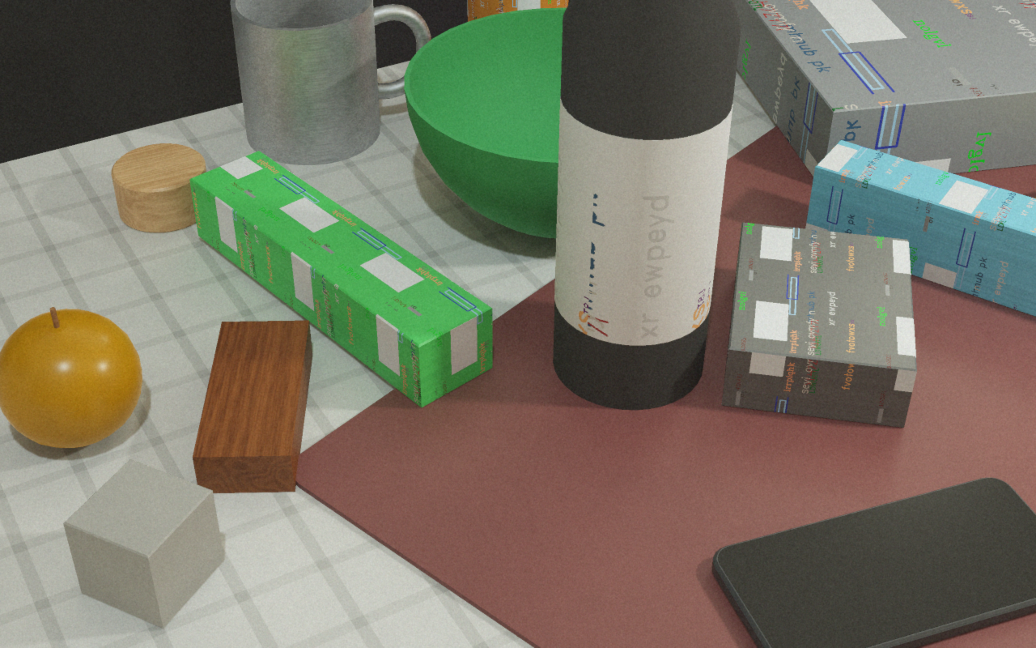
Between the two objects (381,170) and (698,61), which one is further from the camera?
(381,170)

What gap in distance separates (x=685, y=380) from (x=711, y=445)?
0.04m

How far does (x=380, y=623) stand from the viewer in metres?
0.59

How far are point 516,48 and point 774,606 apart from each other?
1.365 ft

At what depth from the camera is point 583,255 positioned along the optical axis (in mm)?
646

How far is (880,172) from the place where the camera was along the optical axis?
0.77m

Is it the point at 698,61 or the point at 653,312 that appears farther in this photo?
the point at 653,312

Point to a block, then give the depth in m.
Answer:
(254, 407), 0.658 m

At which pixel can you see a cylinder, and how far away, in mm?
(157,186), 797 mm

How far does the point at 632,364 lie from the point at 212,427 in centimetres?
19.7

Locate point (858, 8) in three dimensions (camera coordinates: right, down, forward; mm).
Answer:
(222, -206, 927)

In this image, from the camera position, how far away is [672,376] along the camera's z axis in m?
0.68

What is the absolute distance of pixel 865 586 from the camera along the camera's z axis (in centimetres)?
58.9

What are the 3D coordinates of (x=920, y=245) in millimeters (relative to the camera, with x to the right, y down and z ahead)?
(217, -43, 766)

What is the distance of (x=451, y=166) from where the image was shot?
0.75 meters

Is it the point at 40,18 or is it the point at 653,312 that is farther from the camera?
the point at 40,18

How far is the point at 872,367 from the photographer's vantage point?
661 millimetres

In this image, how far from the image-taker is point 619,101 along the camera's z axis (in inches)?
23.21

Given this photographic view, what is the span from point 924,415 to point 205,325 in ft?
1.21
